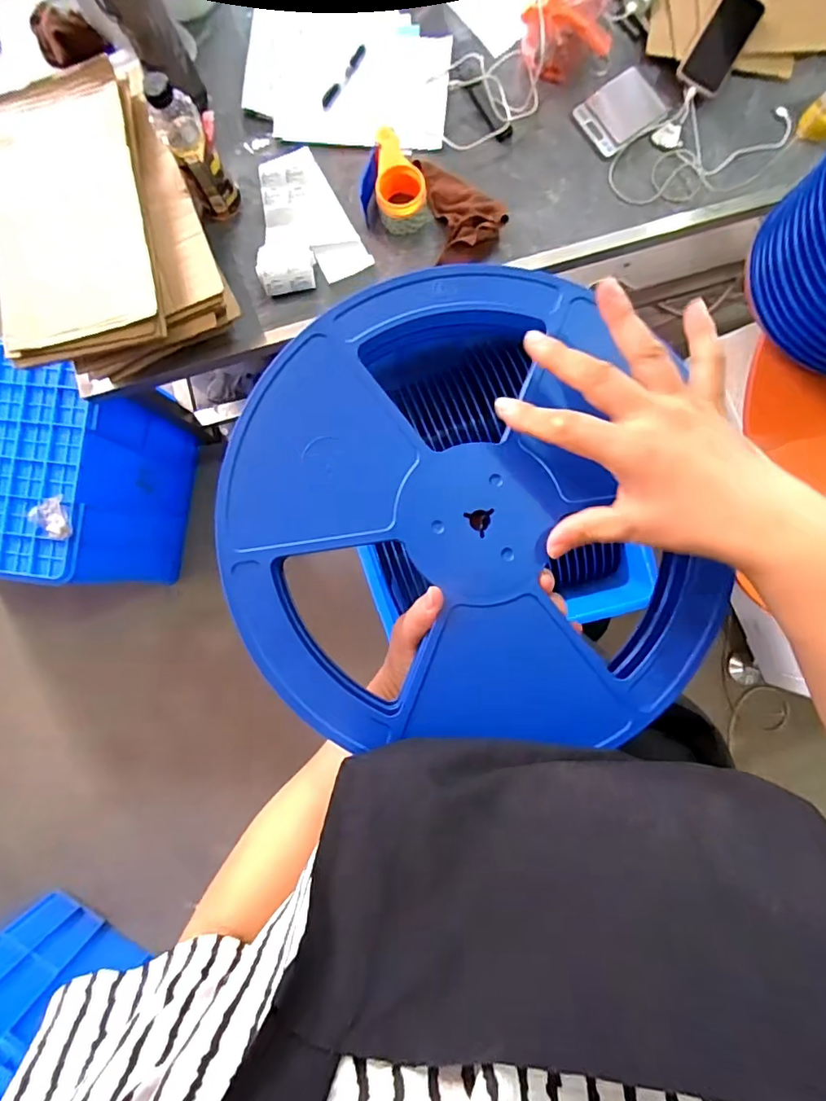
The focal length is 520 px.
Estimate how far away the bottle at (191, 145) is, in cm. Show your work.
Edge pixels: (147, 70), (228, 218)
Physical size across the view ≈ 26.2 cm
Apparent size = √((228 - 147)² + (218 - 70)²) = 169 px
Depth = focal length × physical size / apparent size = 520 × 26.2 / 169 = 80.6 cm
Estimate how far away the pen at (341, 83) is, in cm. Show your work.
Edge pixels: (365, 46), (322, 108)
Physical size across the view ≈ 13.1 cm
Apparent size = √((365 - 322)² + (108 - 46)²) = 75 px
Depth = focal length × physical size / apparent size = 520 × 13.1 / 75 = 90.8 cm
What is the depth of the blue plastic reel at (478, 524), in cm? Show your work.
Edge pixels: (220, 573), (733, 576)
Physical size across the view ≈ 32.5 cm
Apparent size = √((733 - 220)² + (576 - 573)²) = 513 px
Depth = focal length × physical size / apparent size = 520 × 32.5 / 513 = 32.9 cm
